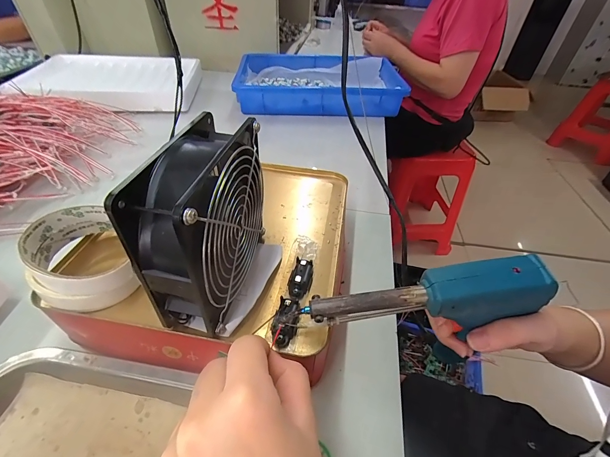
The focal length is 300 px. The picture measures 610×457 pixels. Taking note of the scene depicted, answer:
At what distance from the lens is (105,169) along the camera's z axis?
46.9 centimetres

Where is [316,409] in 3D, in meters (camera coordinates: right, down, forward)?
(0.009, 0.147, 0.245)

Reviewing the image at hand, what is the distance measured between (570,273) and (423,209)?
2.401ft

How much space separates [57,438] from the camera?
22.2cm

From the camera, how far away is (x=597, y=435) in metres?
0.392

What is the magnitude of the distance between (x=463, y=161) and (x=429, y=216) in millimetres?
509

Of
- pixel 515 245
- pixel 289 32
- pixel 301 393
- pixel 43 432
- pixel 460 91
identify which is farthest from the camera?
pixel 515 245

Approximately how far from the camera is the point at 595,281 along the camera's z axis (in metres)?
1.427

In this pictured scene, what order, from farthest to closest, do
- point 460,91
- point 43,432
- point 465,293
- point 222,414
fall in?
point 460,91 > point 43,432 > point 465,293 > point 222,414

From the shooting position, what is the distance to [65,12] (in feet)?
2.346

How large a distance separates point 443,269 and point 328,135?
1.592ft

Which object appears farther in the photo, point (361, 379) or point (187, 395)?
point (361, 379)

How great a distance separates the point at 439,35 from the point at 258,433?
108.3 cm

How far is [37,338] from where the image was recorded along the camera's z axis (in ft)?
0.937

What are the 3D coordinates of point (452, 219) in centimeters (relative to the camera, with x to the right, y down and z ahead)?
(63.0, -3.7, 128.5)

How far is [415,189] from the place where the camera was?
1.559m

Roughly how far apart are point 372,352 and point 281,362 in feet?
0.408

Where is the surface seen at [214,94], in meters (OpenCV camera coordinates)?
(-0.216, -0.320, 0.717)

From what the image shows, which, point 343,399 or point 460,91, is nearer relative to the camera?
point 343,399

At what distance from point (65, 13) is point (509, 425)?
3.881 ft

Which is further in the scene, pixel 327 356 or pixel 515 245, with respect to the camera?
pixel 515 245

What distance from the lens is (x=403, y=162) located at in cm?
116.1

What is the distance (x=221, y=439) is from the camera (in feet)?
0.389
